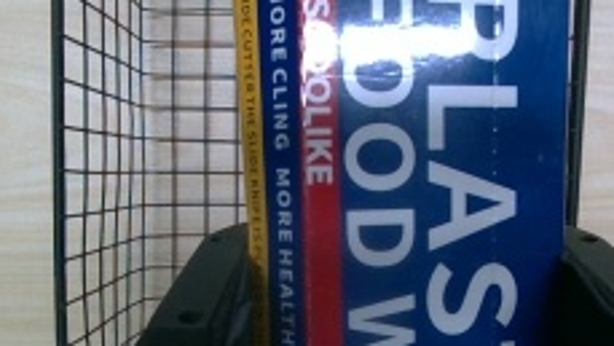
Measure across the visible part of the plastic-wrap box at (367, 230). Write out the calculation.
Real span ~ 4.5 cm
Edge pixels: (250, 230), (561, 230)
Apparent span = 561 - 250 = 311 px
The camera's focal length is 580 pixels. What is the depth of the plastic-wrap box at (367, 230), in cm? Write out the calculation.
Depth = focal length * real span / apparent span = 580 * 4.5 / 311 = 8.4 cm
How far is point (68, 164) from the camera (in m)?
0.237
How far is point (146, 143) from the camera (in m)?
0.237
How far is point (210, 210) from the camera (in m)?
0.241
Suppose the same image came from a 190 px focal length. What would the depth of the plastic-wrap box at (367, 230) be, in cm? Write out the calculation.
Depth = focal length * real span / apparent span = 190 * 4.5 / 311 = 2.7 cm
